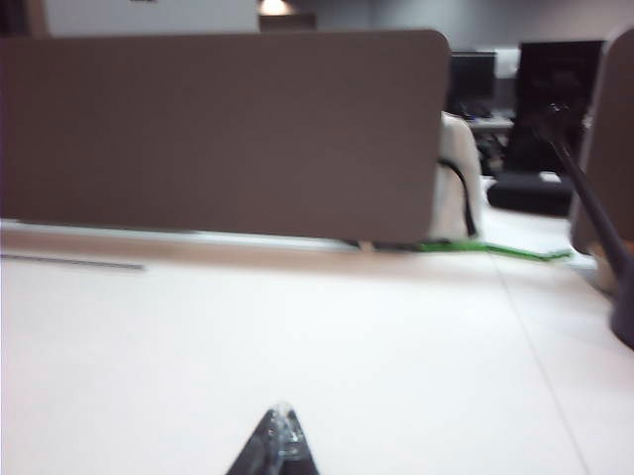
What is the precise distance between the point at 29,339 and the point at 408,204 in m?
0.522

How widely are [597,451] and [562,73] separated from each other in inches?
115.01

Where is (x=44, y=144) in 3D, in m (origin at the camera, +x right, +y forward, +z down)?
(-0.477, 0.775, -0.156)

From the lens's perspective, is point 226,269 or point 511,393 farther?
point 226,269

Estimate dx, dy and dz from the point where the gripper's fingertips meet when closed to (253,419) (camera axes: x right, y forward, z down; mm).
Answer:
(-48, 276, 114)

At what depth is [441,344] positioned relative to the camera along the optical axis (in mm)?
482

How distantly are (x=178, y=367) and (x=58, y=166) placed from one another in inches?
20.83

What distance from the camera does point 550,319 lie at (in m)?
0.536

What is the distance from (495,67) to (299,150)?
3.544m

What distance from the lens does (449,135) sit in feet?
2.379

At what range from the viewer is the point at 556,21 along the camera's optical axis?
4.896 metres

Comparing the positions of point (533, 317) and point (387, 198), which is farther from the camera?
point (387, 198)

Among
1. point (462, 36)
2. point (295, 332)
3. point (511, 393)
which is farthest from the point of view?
point (462, 36)

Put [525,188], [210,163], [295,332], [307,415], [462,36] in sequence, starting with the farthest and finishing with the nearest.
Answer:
1. [462,36]
2. [525,188]
3. [210,163]
4. [295,332]
5. [307,415]

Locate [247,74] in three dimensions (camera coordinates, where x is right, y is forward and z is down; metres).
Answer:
(-0.113, 0.675, -0.241)

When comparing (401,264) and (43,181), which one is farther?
(43,181)

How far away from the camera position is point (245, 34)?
2.153ft

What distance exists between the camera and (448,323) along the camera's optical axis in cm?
52.6

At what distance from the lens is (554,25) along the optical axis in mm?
4909

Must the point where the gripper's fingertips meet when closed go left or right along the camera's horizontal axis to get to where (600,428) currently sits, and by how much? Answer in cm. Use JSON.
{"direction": "right", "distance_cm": 23.3}

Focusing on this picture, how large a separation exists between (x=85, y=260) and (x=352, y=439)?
1.771 feet

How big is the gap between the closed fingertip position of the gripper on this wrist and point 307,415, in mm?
304

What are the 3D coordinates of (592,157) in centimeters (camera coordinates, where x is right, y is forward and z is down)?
(38.0, 63.7, -11.0)

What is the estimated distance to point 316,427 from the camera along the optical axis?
36.5 cm

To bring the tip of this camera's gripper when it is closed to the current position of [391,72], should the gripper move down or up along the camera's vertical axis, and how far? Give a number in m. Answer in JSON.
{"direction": "up", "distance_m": 0.268}

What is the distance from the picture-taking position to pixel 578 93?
270.4 cm

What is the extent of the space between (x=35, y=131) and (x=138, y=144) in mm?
189
